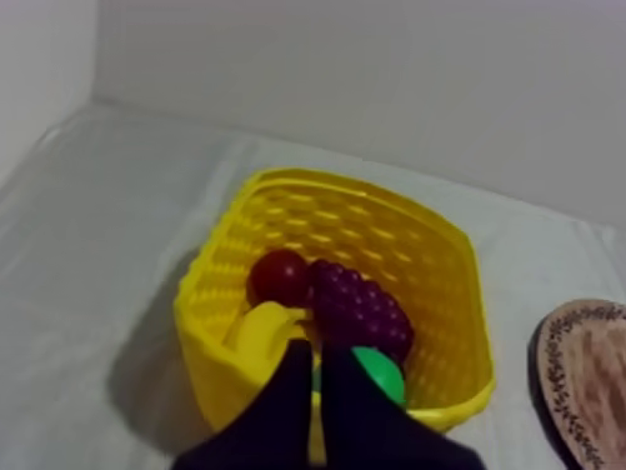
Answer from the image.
Judging by eye, the surface at 59,334 is 34.6 cm from the camera.
Judging by eye, the surface at 565,423 is 36.6 cm from the camera.
Judging by eye, the surface at 525,279 is 55.3 cm from the camera.
Judging by eye, the surface at 151,358 is 34.7 cm from the camera.
Judging by eye, the surface at 574,185 is 70.7 cm from the camera.
Judging by eye, the surface at 263,318 is 35.6 cm from the camera.
The depth of the surface at 186,379 is 33.9 cm.
